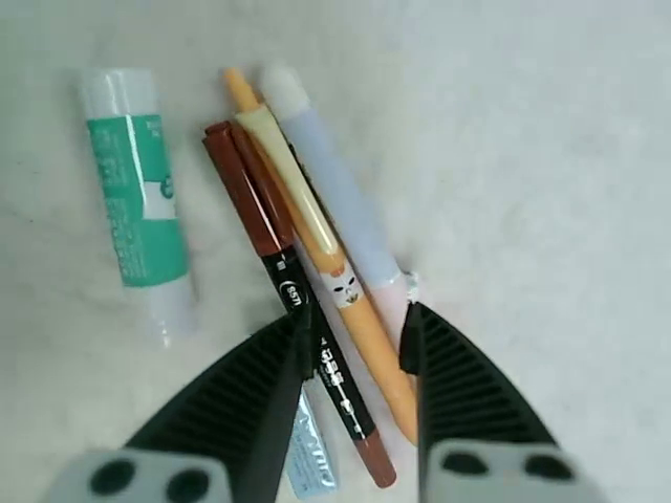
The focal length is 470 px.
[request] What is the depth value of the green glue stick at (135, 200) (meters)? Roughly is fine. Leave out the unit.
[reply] 0.14
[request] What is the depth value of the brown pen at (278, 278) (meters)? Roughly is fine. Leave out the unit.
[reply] 0.15
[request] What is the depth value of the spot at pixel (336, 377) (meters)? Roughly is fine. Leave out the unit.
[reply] 0.17
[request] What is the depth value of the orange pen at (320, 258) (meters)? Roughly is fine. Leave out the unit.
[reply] 0.15
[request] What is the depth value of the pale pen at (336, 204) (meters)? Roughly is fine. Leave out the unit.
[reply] 0.15
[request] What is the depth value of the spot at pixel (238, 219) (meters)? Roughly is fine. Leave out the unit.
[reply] 0.16
